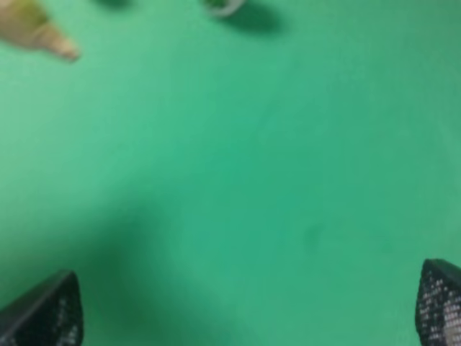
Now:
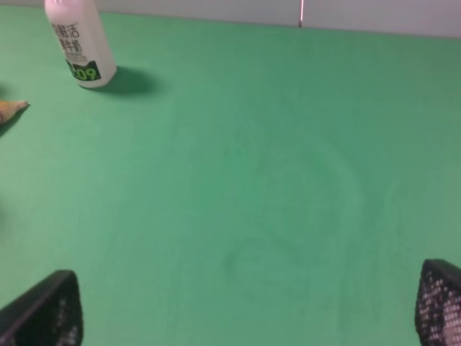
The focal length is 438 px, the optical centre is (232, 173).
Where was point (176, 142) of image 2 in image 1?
[289, 89]
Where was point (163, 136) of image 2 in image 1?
[276, 81]
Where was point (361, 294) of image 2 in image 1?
hidden
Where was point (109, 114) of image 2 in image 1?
[227, 48]
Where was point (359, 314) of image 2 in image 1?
hidden
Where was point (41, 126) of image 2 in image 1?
[161, 47]
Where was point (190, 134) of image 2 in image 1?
[305, 84]
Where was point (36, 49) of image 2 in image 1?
out of view
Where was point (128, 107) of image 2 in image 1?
[247, 44]
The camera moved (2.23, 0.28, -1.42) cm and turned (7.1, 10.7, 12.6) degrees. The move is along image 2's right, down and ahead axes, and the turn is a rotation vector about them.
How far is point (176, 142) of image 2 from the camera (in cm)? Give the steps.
Same point in image 1: (289, 89)
Lens distortion: small
With the camera's turn undone = (289, 89) rotated by (-7.1, -10.7, -12.6) degrees = (194, 143)
Disparity in x = 194 - 176 = 18 px
Pixels from centre = 194 - 232 = -38 px
Depth = (focal length * move right - pixels from centre * move ahead) / disparity = (438 * 2.23 - (-38) * (-1.42)) / 18 = (976.74 - 53.96) / 18 = 922.78 / 18 = 51.3 cm
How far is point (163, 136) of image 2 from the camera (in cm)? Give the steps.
Same point in image 1: (276, 81)
Lens distortion: small
With the camera's turn undone = (276, 81) rotated by (-7.1, -10.7, -12.6) degrees = (180, 138)
Disparity in x = 180 - 163 = 17 px
Pixels from centre = 180 - 232 = -52 px
Depth = (focal length * move right - pixels from centre * move ahead) / disparity = (438 * 2.23 - (-52) * (-1.42)) / 17 = (976.74 - 73.84) / 17 = 902.9 / 17 = 53.1 cm
